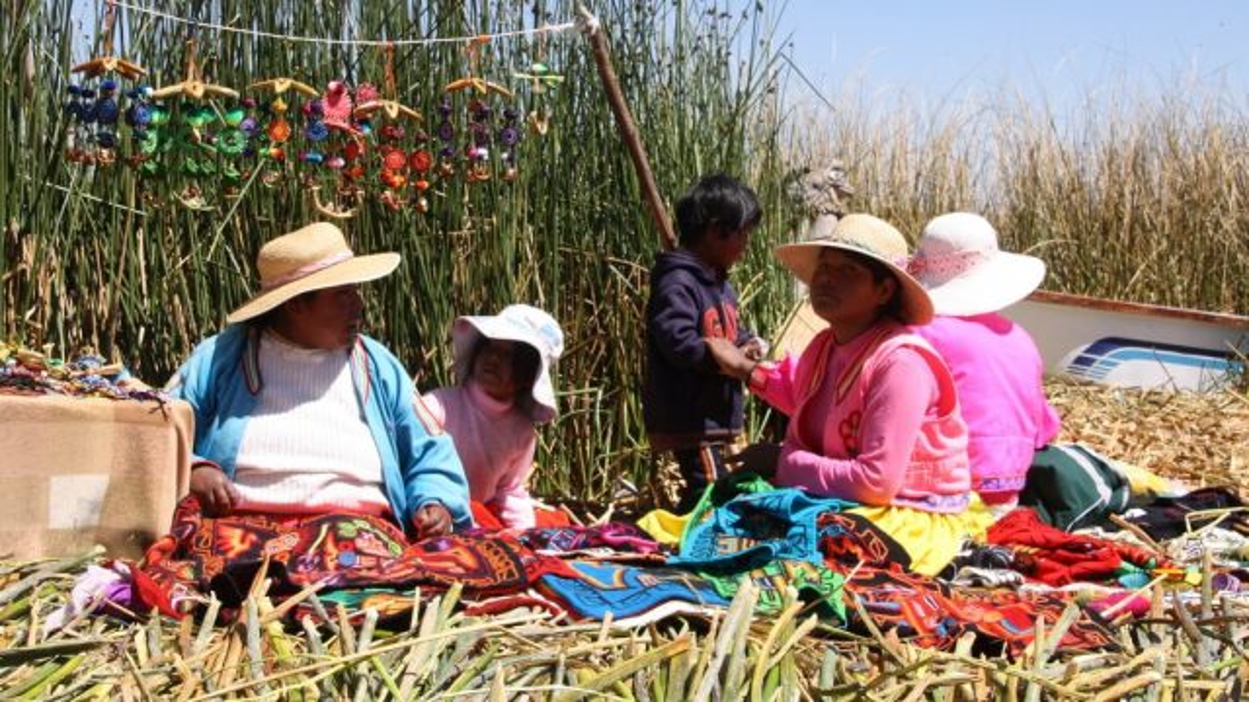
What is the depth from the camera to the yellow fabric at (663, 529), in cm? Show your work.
Edge pixels: (638, 519), (684, 532)
Physical size across the line of sight: about 11.7 cm
Apparent size = sqrt((684 - 638)^2 + (532 - 519)^2) = 48 px
Focal length: about 1610 px
Depth = focal length * physical size / apparent size = 1610 * 11.7 / 48 = 392.4 cm
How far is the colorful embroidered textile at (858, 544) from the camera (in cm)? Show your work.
Edge pixels: (820, 549), (908, 554)
Physical size across the line of sight: about 19.7 cm
Apparent size = sqrt((908 - 820)^2 + (554 - 549)^2) = 88 px
Depth = focal length * physical size / apparent size = 1610 * 19.7 / 88 = 360.4 cm
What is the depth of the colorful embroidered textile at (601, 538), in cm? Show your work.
Edge pixels: (521, 535), (653, 538)
Physical size across the line of sight: about 30.1 cm
Apparent size = sqrt((653 - 521)^2 + (538 - 535)^2) = 132 px
Depth = focal length * physical size / apparent size = 1610 * 30.1 / 132 = 367.1 cm
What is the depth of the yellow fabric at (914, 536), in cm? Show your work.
Edge pixels: (846, 513), (980, 499)
Physical size across the line of sight: about 31.2 cm
Apparent size = sqrt((980 - 846)^2 + (513 - 499)^2) = 135 px
Depth = focal length * physical size / apparent size = 1610 * 31.2 / 135 = 372.1 cm
